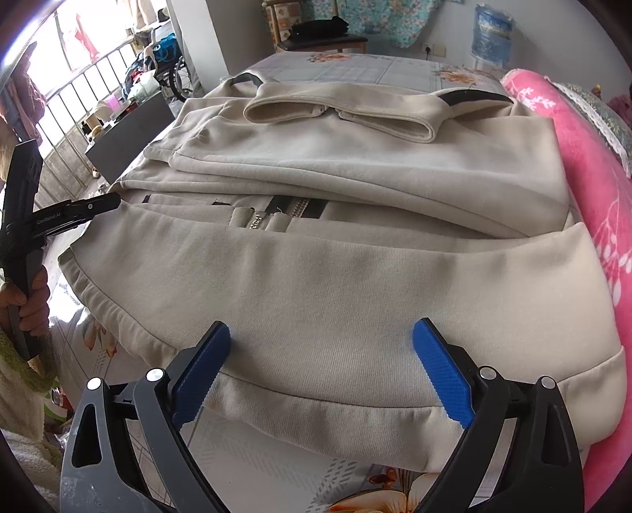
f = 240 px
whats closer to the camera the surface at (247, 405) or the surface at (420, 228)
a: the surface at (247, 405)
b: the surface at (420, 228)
a: the surface at (247, 405)
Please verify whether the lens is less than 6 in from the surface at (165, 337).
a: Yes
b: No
a: Yes
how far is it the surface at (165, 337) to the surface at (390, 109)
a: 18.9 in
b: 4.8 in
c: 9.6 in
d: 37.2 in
c: 9.6 in
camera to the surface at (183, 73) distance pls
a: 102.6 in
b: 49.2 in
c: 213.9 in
b: 49.2 in
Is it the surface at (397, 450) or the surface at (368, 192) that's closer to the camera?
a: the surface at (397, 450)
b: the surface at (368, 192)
a: the surface at (397, 450)
